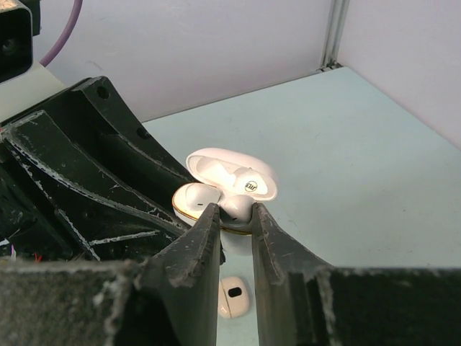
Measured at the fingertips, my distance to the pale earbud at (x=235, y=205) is 0.5 cm.
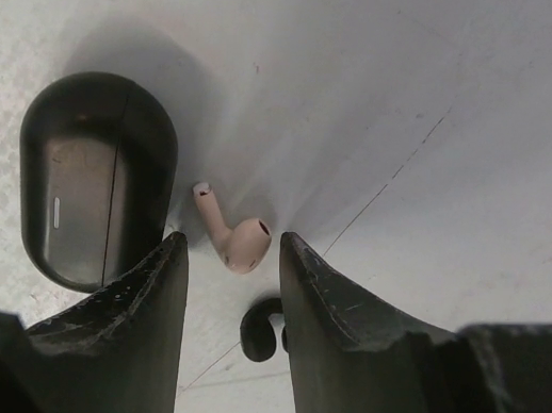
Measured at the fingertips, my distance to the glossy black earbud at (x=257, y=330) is 3.8 cm.
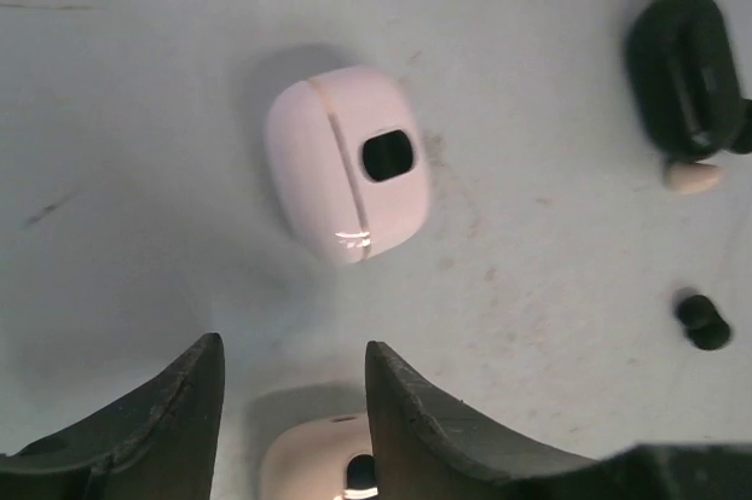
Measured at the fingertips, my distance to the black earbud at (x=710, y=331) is 20.9 cm.
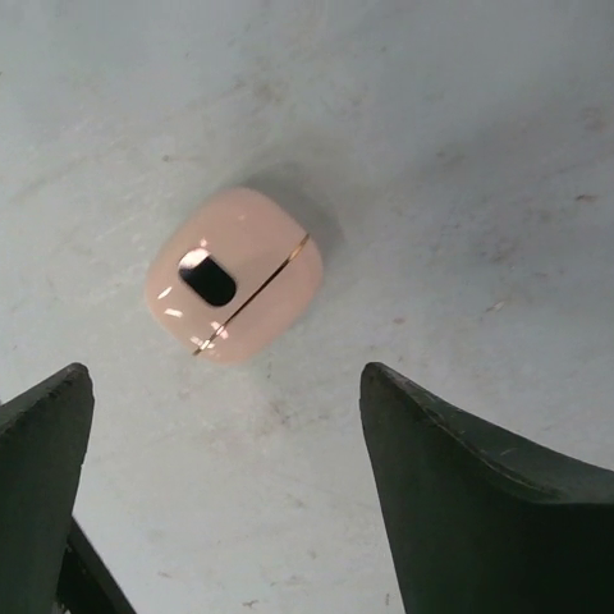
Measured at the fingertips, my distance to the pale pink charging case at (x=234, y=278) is 3.0 cm.
